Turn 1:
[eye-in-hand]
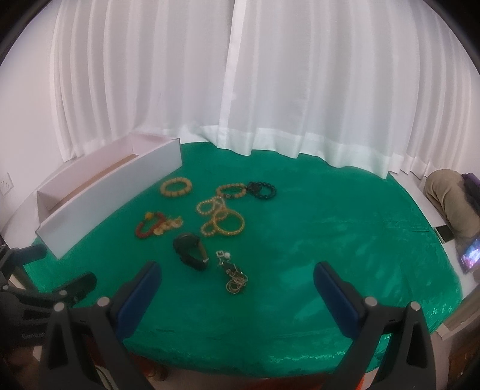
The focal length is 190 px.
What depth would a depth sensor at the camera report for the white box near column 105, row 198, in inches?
14.6 inches
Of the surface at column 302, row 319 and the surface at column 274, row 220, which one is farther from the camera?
the surface at column 274, row 220
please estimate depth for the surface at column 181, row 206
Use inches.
16.9 inches
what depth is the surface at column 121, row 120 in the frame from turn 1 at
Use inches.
27.0 inches
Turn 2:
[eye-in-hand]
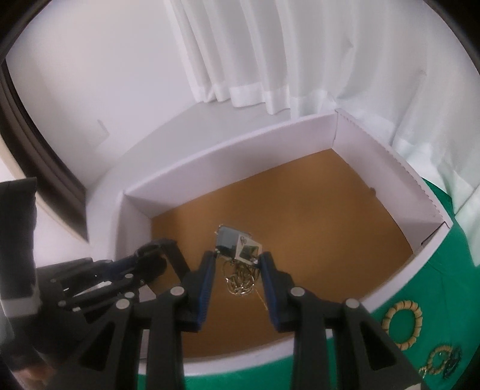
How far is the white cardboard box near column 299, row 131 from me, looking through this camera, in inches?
12.5 inches
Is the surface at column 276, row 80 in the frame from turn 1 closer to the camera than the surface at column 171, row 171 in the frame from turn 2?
no
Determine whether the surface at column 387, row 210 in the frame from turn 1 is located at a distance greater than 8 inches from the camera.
yes
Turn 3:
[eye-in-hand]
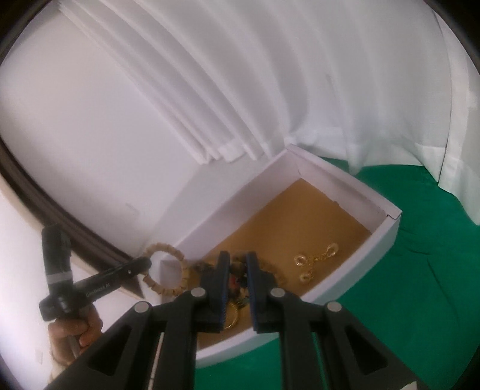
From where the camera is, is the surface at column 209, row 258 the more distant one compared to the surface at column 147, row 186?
no
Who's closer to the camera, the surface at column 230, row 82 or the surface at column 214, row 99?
the surface at column 230, row 82
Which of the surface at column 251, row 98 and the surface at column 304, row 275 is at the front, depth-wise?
the surface at column 304, row 275
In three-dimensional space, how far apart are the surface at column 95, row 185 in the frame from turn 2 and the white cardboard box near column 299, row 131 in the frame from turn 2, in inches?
29.5 inches
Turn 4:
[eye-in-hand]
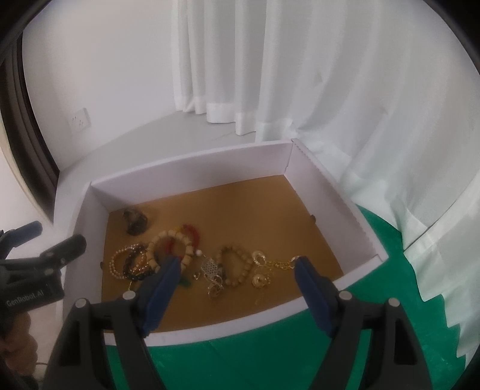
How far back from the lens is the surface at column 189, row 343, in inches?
5.7 inches
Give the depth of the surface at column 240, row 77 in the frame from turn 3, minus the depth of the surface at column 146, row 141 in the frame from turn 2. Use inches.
-9.7 inches
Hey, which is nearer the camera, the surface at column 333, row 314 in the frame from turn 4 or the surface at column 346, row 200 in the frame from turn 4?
the surface at column 333, row 314 in the frame from turn 4
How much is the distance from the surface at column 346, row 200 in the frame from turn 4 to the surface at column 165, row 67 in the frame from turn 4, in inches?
33.8 inches
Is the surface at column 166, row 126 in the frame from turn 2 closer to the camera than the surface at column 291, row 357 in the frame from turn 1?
no
